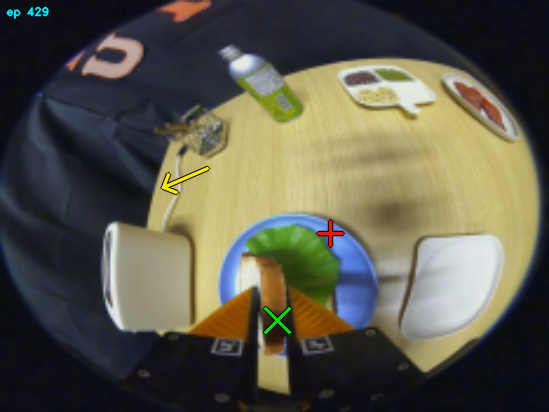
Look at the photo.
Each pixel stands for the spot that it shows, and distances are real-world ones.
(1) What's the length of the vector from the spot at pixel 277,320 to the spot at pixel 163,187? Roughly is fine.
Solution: 564 mm
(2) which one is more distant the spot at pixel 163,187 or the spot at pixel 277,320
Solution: the spot at pixel 163,187
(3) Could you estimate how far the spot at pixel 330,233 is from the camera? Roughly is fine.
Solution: 198 mm
